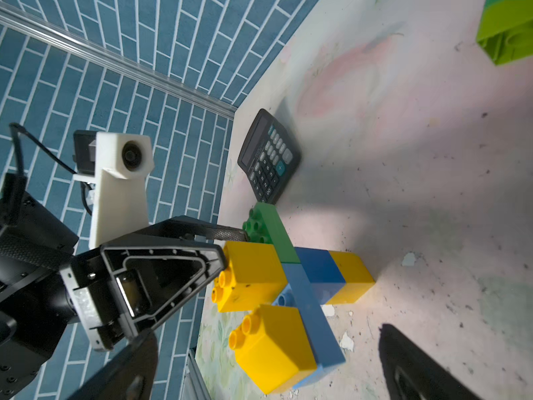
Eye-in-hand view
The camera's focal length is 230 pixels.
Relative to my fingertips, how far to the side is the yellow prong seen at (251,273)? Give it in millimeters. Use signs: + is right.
-8
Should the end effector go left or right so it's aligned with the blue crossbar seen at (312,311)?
right
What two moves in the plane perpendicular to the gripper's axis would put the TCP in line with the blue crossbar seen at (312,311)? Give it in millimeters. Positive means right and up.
[31, -30]
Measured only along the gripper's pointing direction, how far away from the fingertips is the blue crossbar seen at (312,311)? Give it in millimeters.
37
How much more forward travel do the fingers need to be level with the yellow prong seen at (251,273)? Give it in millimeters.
48
